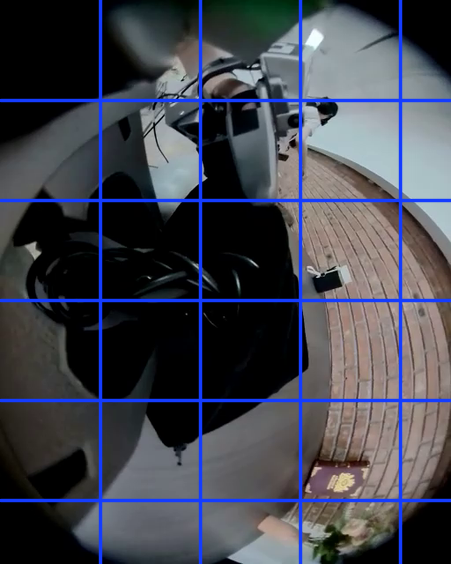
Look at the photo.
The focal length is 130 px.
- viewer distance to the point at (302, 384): 24.0 centimeters
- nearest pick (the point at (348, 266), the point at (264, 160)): the point at (264, 160)
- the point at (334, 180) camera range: 92.9 centimeters
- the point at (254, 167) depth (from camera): 6.6 centimeters
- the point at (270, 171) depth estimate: 6.6 centimeters
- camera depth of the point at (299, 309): 30.3 centimeters
